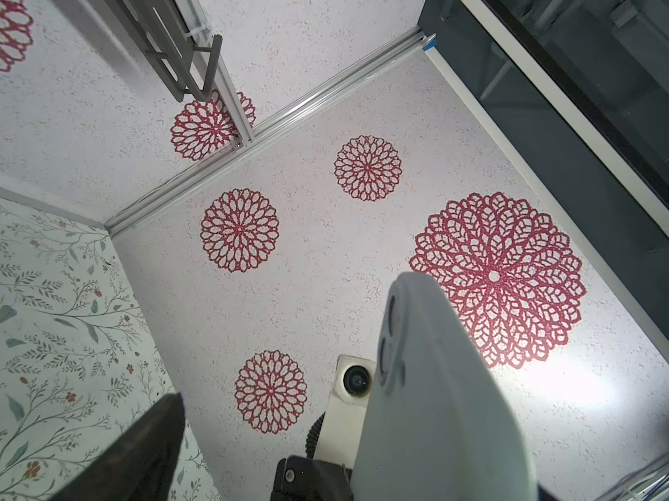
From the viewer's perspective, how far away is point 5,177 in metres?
0.42

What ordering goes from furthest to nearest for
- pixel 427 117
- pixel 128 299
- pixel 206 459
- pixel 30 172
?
pixel 427 117
pixel 206 459
pixel 128 299
pixel 30 172

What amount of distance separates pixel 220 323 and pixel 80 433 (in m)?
0.34

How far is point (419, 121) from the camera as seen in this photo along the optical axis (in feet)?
2.50

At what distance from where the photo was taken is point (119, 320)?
51.8 cm

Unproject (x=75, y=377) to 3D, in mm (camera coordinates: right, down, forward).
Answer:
(-383, 177, 373)

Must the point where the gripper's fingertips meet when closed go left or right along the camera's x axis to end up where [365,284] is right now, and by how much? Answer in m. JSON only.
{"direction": "right", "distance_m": 0.081}

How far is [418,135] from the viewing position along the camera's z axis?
0.76 m

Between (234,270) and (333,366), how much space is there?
32.6 centimetres

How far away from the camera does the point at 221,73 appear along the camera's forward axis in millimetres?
495

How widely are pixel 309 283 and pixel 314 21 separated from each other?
0.52m

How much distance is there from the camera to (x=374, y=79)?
780 mm

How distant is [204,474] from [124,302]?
368mm

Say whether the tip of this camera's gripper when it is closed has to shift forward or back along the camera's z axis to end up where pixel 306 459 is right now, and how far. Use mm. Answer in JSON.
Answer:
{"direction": "back", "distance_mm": 27}

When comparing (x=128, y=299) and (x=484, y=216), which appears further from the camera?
(x=484, y=216)

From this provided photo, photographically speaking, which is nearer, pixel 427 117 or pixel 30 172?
pixel 30 172

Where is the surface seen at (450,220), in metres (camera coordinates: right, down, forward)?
(0.278, -0.069, 0.725)

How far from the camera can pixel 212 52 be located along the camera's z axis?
1.357ft

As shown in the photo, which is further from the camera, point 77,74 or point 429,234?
point 429,234

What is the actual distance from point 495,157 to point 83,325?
0.94 meters

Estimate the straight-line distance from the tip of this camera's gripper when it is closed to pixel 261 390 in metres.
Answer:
0.63

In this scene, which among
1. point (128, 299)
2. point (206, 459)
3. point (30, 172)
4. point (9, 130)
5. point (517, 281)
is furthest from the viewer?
point (517, 281)

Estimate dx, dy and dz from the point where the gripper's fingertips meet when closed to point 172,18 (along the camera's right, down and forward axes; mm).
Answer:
(-208, -348, 264)

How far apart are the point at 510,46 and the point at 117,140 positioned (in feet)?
6.94

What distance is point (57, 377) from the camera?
34.8 centimetres

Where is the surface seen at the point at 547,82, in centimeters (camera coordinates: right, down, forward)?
(116.8, -87.0, 170.6)

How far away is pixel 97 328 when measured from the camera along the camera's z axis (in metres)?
0.46
